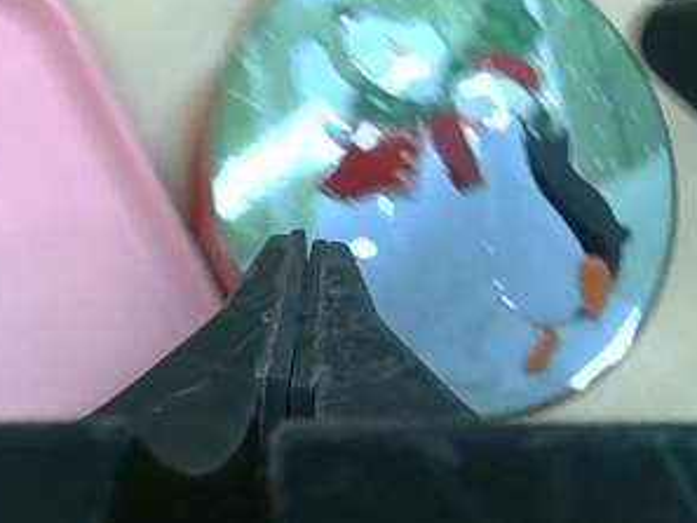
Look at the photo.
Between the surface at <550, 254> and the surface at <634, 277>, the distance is 21 mm.
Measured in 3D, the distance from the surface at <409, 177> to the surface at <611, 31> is 66 mm.
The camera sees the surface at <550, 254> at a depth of 198 mm.
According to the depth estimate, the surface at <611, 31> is 215 mm from the camera.
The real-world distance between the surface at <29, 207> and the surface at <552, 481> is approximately 190 mm.
